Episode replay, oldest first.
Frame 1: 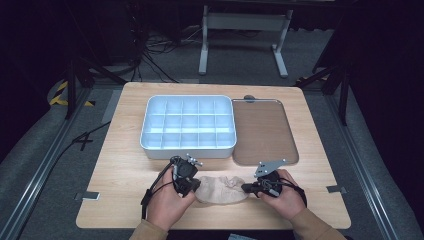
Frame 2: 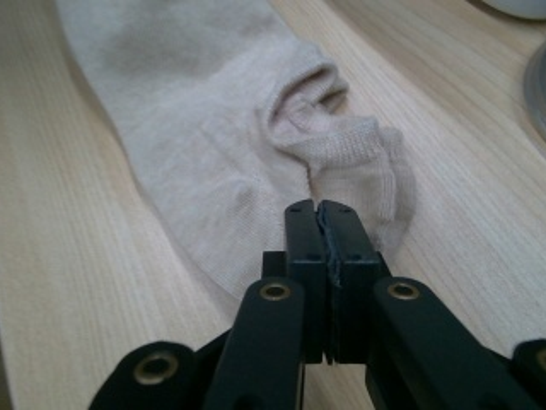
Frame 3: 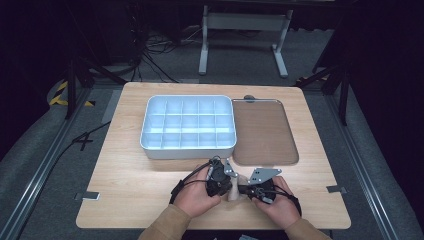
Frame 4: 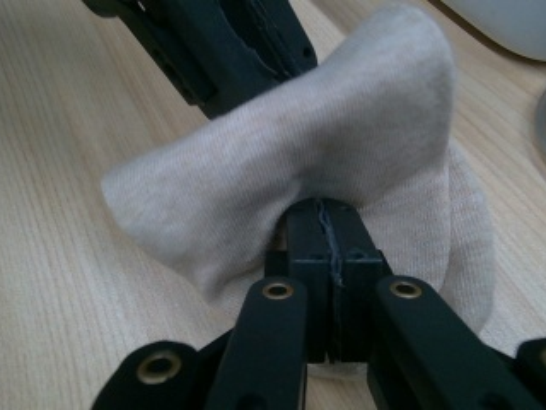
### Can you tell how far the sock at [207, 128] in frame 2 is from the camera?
Somewhere near 14.2 cm.

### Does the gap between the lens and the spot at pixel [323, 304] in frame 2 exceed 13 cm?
No

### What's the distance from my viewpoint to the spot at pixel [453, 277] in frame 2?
11.4 cm, roughly.

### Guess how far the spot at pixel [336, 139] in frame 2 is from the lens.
The camera is 11.8 cm from the spot at pixel [336, 139] in frame 2.

